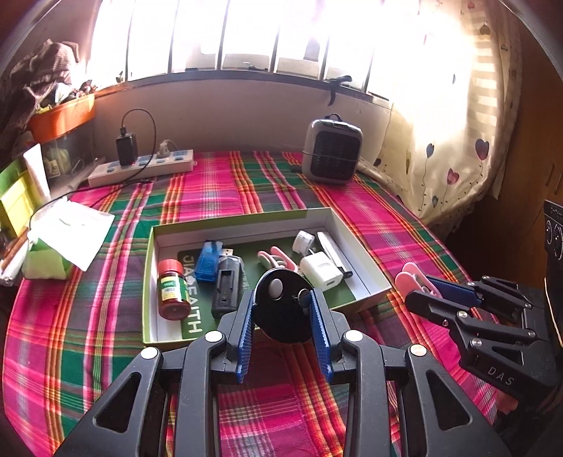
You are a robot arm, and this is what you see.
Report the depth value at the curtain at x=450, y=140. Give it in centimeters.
Its depth is about 45.1cm.
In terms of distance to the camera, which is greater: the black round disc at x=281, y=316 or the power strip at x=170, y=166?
The farther one is the power strip.
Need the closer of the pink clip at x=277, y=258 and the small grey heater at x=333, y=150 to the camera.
The closer one is the pink clip.
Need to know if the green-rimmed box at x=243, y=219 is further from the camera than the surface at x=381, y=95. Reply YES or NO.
NO
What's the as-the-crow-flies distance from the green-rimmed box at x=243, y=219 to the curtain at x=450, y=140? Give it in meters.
Roughly 0.643m in a straight line.
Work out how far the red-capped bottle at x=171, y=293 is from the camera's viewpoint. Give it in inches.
About 6.6in.
